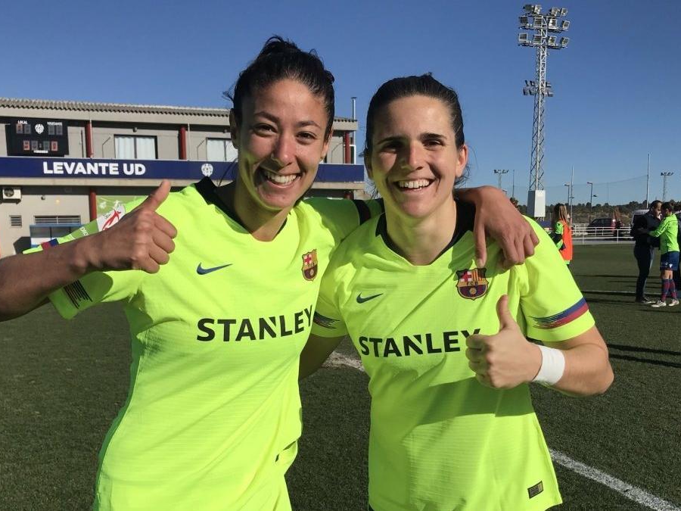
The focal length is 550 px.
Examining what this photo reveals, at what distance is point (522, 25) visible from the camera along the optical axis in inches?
1343

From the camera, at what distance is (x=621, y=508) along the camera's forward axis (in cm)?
321

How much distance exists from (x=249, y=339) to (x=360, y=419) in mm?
3218

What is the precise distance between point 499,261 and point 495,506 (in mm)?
763

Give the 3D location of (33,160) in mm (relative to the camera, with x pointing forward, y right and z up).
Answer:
(27750, -15296, 4718)

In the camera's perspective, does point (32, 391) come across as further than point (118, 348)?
No

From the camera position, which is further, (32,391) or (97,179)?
(97,179)

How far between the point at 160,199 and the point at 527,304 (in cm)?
120

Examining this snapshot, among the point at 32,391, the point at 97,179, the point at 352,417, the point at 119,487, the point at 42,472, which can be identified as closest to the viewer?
the point at 119,487

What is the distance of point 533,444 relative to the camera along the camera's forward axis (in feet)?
5.86

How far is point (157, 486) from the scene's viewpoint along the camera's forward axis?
1.66m

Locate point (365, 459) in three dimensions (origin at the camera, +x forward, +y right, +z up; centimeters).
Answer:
(393, 18, -146)

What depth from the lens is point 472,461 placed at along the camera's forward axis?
1689 millimetres

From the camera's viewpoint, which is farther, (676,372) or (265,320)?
(676,372)

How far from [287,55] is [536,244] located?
1.03 m

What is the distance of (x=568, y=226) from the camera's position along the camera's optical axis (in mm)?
10943

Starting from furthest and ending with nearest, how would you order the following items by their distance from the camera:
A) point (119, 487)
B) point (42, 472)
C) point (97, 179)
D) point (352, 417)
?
point (97, 179) > point (352, 417) > point (42, 472) > point (119, 487)

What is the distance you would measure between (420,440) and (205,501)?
0.70m

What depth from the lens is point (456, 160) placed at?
1.93 meters

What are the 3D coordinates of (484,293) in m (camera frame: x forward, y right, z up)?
(1.78, 0.47, -0.12)

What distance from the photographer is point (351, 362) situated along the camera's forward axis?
21.4ft

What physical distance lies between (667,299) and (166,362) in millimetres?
11290

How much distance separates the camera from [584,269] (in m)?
17.8
